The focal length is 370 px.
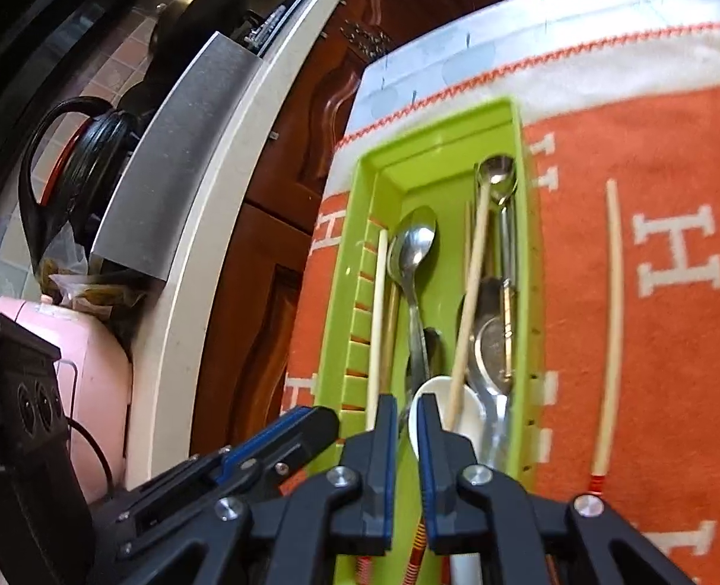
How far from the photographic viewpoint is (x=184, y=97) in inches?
14.08

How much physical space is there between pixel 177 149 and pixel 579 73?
0.39 metres

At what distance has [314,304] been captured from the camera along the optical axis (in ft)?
0.98

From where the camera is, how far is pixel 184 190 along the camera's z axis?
35.9 cm

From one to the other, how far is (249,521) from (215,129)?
17.23 inches

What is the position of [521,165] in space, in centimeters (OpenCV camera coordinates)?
(7.3, -6.0, 15.0)

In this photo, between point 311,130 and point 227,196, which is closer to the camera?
point 227,196

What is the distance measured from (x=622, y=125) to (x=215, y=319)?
0.37 meters

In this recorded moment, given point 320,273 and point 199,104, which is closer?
point 320,273

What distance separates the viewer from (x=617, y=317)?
13.8 cm

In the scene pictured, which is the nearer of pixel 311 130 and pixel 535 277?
pixel 535 277

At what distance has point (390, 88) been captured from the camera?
1.161 ft

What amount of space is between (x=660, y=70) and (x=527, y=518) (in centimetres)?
26.6

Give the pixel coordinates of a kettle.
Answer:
[82,151]

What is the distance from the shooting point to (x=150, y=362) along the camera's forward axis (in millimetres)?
309

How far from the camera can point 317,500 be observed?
70mm

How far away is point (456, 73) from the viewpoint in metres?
0.28

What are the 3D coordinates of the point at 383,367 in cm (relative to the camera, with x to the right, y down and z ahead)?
(1.4, 4.6, 21.9)

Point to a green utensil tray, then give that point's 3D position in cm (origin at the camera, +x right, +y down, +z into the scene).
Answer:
[343,281], at (-1.0, -0.6, 21.8)
